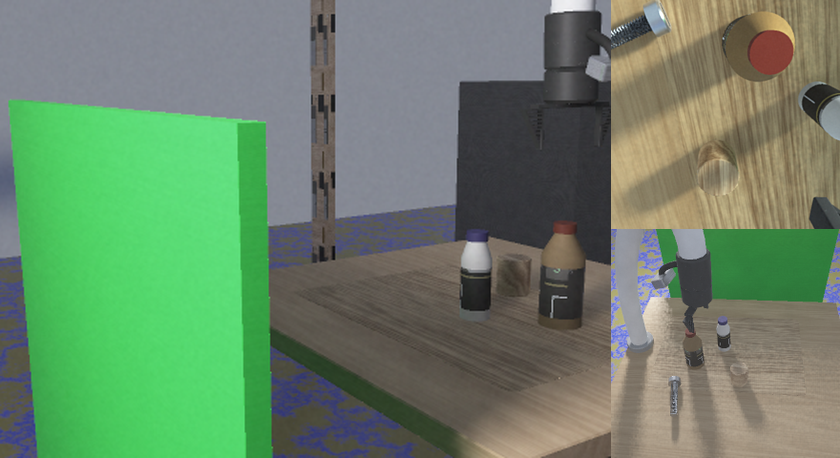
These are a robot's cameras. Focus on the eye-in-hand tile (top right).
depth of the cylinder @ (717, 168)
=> 30.9 centimetres
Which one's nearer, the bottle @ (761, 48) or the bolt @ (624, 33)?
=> the bottle
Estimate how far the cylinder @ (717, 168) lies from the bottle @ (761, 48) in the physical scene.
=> 16.8 centimetres
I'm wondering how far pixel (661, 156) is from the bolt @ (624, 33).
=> 17.1 centimetres
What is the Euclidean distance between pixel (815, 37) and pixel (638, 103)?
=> 23.2 centimetres
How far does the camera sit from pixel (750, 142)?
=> 36.3 centimetres
